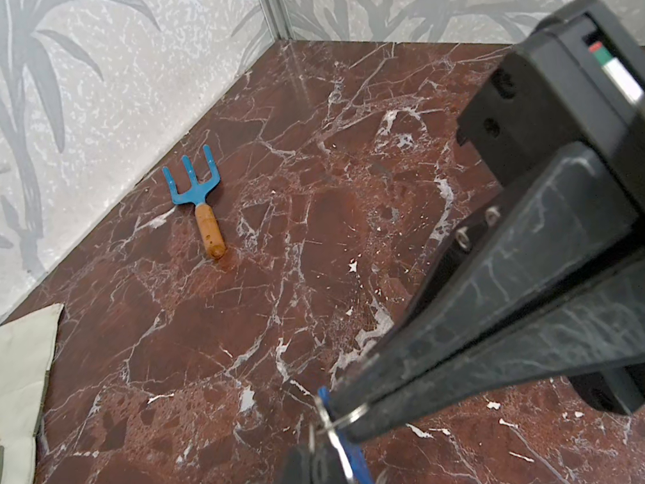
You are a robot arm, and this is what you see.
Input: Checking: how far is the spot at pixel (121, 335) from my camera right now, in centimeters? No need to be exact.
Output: ~48 cm.
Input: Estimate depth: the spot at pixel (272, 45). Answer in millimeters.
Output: ~845 mm.
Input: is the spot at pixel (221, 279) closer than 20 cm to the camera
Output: No.
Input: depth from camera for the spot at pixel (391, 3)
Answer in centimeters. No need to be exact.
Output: ~73 cm.
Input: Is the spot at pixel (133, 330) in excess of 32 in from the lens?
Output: No.
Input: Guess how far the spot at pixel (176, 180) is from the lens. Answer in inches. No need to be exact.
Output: ~25 in.
